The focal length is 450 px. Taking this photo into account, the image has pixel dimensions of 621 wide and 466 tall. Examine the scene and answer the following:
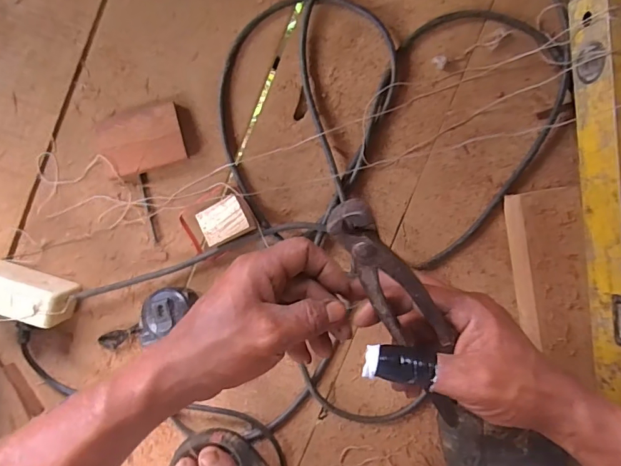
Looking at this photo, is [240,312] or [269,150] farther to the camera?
[269,150]

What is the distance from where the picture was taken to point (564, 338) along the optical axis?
452 mm

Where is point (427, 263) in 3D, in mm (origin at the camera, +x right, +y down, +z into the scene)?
(126, 33, 485)

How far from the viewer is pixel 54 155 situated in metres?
0.501

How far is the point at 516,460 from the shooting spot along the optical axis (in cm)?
43.8

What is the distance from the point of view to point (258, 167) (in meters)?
0.495

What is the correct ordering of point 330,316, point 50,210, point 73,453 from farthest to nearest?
point 50,210 > point 330,316 > point 73,453

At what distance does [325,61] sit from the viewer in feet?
1.585

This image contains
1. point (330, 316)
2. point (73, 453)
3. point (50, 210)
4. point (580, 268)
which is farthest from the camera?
point (50, 210)

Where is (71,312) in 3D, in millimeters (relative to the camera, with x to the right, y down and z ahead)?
(-264, 88, 496)

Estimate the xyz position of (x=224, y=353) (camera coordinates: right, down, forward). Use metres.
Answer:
(-0.053, 0.074, 0.276)

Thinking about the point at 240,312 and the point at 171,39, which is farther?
the point at 171,39

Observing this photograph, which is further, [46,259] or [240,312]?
[46,259]

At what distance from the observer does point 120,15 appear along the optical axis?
49.1cm

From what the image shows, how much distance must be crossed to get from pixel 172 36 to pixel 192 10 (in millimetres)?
35

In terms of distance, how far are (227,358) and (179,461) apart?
28.2 cm

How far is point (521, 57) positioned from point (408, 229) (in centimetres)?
21.4

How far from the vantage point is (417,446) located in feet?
1.660

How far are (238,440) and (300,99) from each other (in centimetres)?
37.6

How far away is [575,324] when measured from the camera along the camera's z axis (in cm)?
45.3

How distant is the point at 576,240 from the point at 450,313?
0.229 metres

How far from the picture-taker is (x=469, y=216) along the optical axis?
0.488m

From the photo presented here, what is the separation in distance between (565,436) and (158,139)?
0.445m
